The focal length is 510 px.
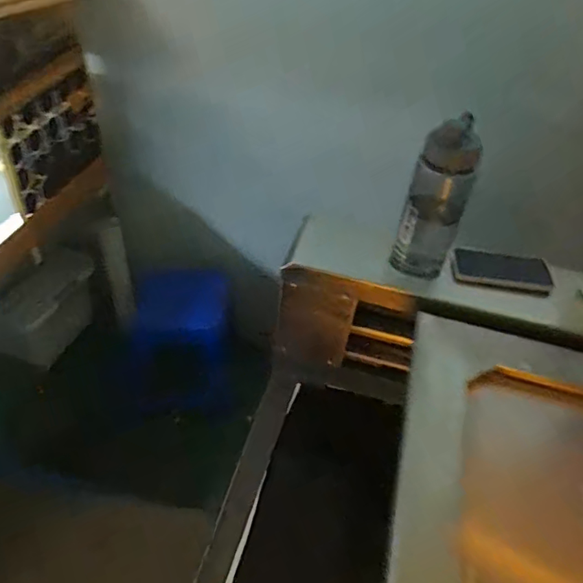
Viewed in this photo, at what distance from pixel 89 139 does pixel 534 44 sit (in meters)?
1.354

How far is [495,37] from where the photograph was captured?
145.0 centimetres

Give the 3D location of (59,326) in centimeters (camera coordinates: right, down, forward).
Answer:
(-79.6, 11.9, 173.1)

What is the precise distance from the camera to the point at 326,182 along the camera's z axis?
5.951ft

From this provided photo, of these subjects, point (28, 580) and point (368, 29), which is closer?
point (28, 580)

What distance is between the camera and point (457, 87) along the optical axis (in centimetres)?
160.0

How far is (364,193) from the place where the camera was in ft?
6.024

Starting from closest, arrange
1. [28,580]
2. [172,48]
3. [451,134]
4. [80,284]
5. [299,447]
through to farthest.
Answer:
[451,134] → [299,447] → [28,580] → [172,48] → [80,284]

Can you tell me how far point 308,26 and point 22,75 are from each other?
0.749m

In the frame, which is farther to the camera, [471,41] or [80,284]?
[80,284]

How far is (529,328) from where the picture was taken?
0.802m

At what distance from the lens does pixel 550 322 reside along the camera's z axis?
80.7 cm

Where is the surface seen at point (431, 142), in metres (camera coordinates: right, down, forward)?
(0.204, -0.218, 0.737)

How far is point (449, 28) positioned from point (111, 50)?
95.0 centimetres

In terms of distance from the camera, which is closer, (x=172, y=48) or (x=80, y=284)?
(x=172, y=48)

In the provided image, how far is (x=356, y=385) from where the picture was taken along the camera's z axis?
3.301 ft

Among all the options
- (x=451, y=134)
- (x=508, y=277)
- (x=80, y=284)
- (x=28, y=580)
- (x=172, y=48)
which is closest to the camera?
(x=451, y=134)

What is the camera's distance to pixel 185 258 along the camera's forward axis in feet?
5.730

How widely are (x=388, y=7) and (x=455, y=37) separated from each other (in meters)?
0.238

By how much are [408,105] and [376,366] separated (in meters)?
0.995

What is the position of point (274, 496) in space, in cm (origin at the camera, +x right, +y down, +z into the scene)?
(-3.3, 38.9, 95.7)

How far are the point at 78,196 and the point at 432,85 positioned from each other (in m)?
1.124

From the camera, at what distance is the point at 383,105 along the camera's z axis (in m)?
1.619
